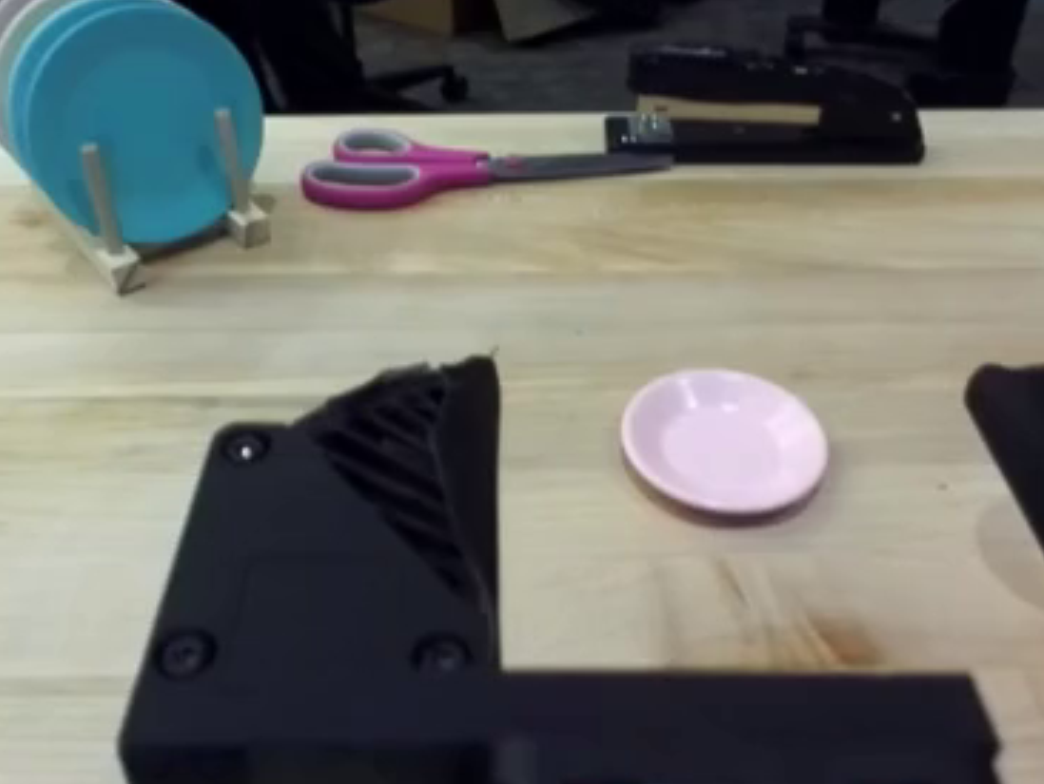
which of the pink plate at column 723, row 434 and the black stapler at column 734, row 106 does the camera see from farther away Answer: the black stapler
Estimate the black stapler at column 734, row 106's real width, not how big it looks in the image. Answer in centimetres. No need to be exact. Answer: 6 centimetres
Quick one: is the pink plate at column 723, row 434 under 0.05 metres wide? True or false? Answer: false
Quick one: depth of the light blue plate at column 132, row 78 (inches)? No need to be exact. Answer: 19 inches
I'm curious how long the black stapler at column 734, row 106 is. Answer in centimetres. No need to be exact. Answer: 16 centimetres
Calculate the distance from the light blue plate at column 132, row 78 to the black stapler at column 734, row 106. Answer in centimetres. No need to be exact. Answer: 32 centimetres
